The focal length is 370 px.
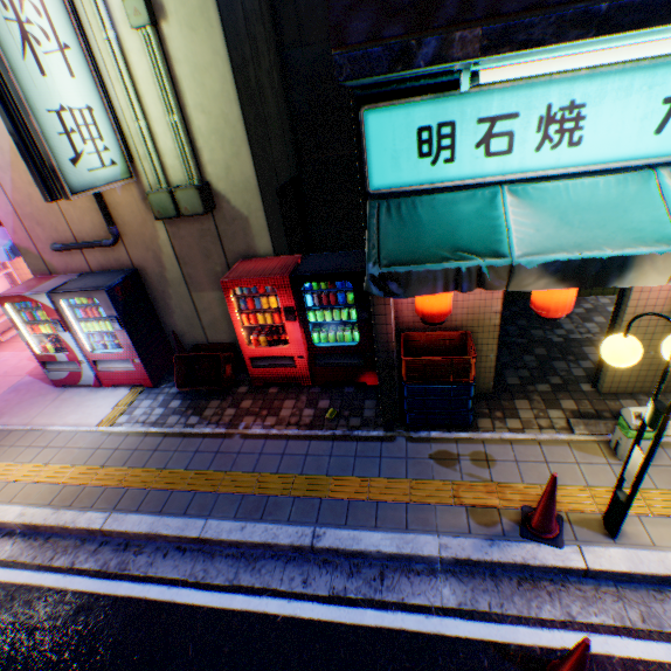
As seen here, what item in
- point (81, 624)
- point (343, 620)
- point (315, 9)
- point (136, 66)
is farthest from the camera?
point (315, 9)

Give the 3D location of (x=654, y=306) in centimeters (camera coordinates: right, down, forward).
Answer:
(401, -35, 473)

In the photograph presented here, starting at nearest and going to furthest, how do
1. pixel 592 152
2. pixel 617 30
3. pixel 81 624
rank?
pixel 617 30 → pixel 592 152 → pixel 81 624

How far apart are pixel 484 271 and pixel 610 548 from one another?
3.06 metres

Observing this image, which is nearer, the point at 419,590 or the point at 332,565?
the point at 419,590

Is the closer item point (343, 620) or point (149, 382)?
point (343, 620)

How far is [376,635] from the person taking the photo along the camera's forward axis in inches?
138

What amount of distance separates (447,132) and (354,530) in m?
4.19

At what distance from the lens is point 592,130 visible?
3257 mm

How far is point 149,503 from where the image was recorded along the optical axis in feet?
16.1

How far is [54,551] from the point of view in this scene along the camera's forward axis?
4.70 metres

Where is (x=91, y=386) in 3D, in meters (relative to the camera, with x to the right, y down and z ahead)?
(-4.93, 1.04, 7.55)

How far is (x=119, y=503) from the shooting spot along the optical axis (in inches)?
195

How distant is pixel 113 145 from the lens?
5.38 meters

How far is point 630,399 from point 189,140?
24.4ft

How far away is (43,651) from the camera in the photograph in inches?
148

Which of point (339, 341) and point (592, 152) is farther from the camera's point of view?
point (339, 341)

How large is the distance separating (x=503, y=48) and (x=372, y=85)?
129 centimetres

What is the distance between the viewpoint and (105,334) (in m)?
6.92

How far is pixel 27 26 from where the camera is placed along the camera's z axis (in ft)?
13.8

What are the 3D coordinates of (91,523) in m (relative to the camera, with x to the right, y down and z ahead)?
(-3.13, 2.42, 4.75)

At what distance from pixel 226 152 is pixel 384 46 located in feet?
12.8

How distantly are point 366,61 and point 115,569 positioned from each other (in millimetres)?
5694
